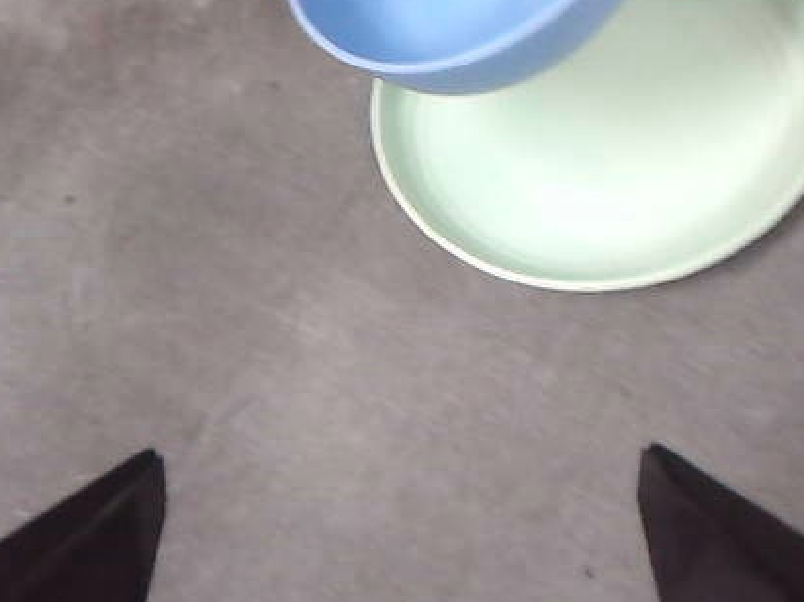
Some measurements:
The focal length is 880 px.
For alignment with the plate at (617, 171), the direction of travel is right.
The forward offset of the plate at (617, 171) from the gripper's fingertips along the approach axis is 0.276m.
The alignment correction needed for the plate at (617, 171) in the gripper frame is 0.096m right and 0.031m down.
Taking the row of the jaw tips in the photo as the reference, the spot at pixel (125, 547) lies below it.
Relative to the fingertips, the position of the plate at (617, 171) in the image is higher.
